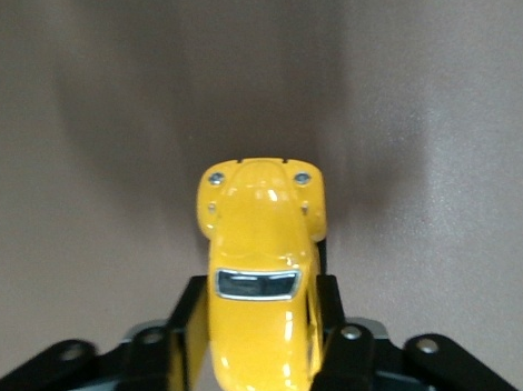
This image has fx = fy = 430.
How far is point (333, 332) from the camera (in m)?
0.117
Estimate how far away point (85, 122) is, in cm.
17.4
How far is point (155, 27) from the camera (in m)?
0.163
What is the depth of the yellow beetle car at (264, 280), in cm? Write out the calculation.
True size: about 3.5 cm
Edge pixels: (208, 280), (315, 280)
Size in pixels = 315 - 208 = 107 px
Depth = focal length * true size / size in pixels = 430 * 3.5 / 107 = 14.1 cm
